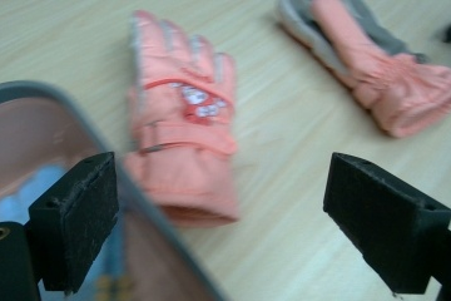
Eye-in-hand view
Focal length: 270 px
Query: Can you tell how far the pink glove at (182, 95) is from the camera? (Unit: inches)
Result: It's roughly 9.0 in from the lens.
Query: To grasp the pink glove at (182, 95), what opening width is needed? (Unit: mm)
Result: That'd be about 86 mm.
